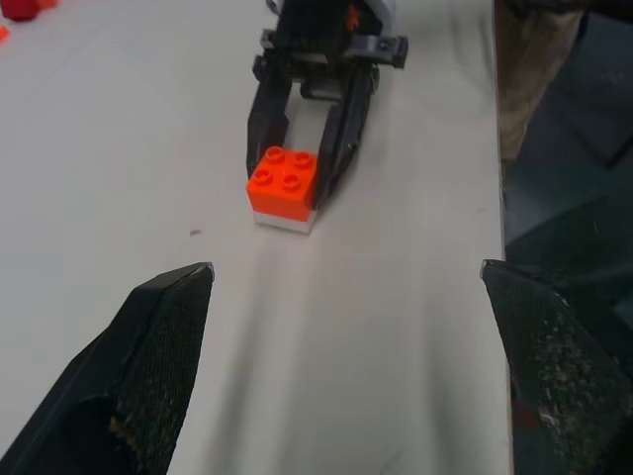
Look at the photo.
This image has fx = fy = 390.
which of the point at x=275, y=367 and the point at x=582, y=290 does the camera see from farther away
A) the point at x=275, y=367
B) the point at x=582, y=290
=> A
which of the point at x=497, y=249 and the point at x=350, y=413 does the camera see from farther away
A) the point at x=497, y=249
B) the point at x=350, y=413
=> A
which of the point at x=410, y=249 and the point at x=428, y=124 does the camera see from farther away
A) the point at x=428, y=124
B) the point at x=410, y=249
=> A
How much distance separates the camera from the point at x=243, y=316?
A) 3.6 in
B) 7.4 in
=> B
Taking depth into account, what's the distance between the point at x=582, y=290 and the point at x=275, y=367?
A) 5.0 in
B) 9.5 in
C) 2.7 in
=> A
